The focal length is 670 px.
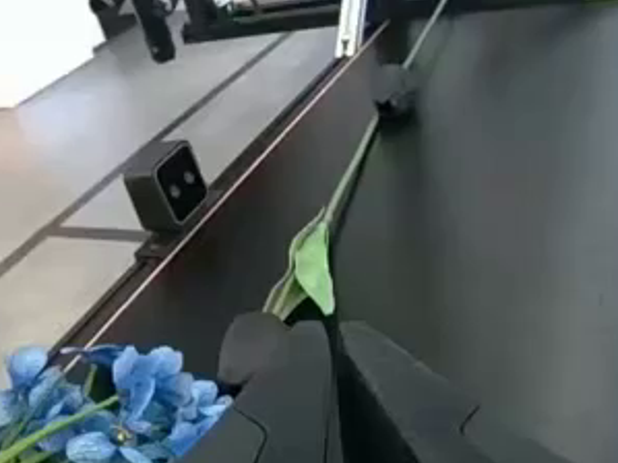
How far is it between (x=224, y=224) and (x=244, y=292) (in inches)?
3.12

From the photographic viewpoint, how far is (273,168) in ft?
1.48

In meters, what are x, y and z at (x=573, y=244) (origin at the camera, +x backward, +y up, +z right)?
(-0.310, -0.006, 0.120)

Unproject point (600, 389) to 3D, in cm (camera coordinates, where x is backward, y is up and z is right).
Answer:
(-24.1, -5.6, 10.3)

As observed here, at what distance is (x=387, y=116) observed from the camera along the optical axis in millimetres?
476

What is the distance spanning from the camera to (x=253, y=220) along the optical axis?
396mm

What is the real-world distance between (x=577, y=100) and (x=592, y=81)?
2.8 centimetres

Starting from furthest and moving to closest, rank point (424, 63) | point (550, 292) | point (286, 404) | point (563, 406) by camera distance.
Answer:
point (424, 63) > point (550, 292) > point (563, 406) > point (286, 404)

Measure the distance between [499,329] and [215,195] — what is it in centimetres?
23.1

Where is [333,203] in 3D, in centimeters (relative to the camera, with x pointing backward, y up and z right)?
(-38.4, 1.6, 1.3)

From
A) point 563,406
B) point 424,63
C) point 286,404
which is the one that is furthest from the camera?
point 424,63

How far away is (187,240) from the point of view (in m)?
0.40

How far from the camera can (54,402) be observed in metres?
0.24

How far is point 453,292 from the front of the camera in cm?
30.2

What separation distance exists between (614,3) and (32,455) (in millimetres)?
549

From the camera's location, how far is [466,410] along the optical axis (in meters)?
0.07

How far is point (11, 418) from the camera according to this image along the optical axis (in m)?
0.24

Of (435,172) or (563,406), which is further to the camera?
(435,172)

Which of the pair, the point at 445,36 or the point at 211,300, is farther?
the point at 445,36

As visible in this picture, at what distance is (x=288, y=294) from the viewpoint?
32.3 centimetres

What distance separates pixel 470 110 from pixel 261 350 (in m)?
0.25

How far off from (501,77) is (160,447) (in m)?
0.37

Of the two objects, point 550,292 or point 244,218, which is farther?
point 244,218
